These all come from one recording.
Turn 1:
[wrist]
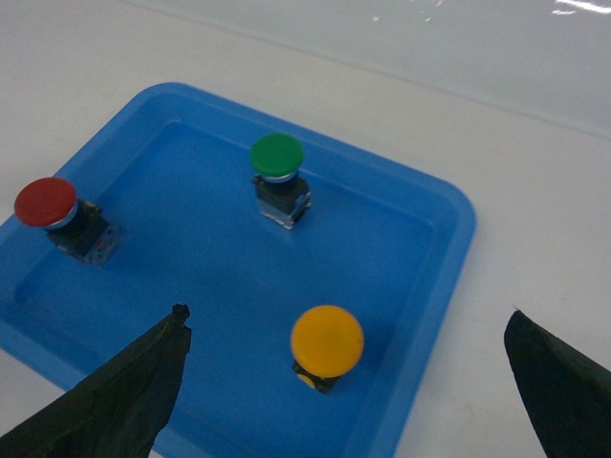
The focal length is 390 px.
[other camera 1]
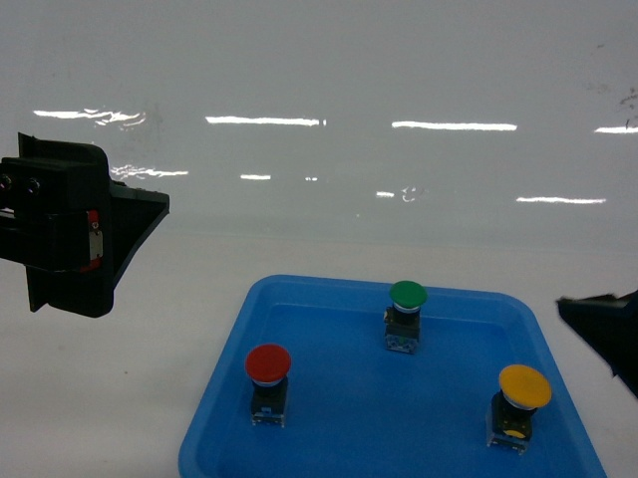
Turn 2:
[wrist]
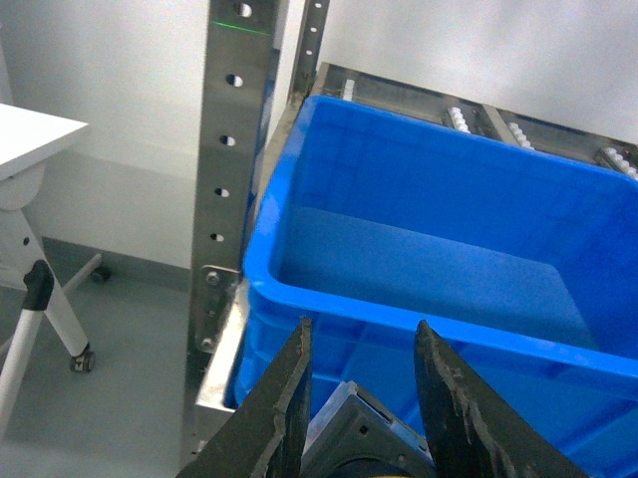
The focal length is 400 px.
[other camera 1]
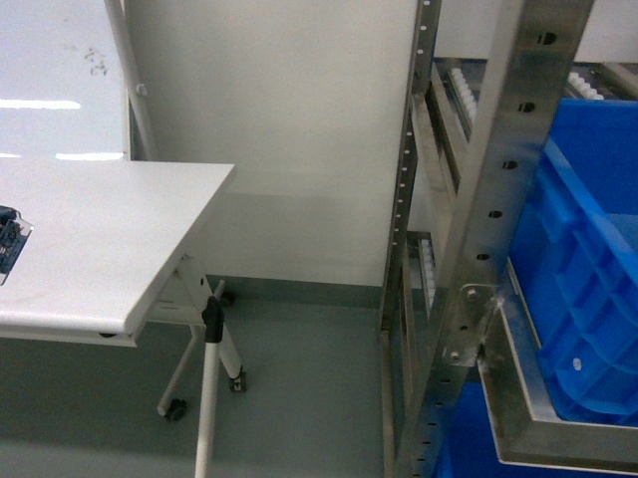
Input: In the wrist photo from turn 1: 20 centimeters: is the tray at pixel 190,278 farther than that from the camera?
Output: Yes.
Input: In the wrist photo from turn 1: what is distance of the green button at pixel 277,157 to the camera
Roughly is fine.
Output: 29 centimeters.
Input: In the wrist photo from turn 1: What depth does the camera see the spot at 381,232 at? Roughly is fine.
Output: 34 centimeters.
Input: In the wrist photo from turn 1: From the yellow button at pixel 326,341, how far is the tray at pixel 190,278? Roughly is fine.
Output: 15 centimeters.
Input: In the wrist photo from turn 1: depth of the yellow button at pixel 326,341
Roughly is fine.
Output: 22 centimeters.
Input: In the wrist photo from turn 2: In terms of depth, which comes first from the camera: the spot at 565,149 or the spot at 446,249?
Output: The spot at 446,249.
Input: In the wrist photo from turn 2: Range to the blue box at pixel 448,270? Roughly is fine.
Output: 53 centimeters.
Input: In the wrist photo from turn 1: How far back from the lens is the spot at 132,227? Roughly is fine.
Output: 35 centimeters.
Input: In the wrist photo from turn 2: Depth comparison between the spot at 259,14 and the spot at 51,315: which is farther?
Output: The spot at 51,315.
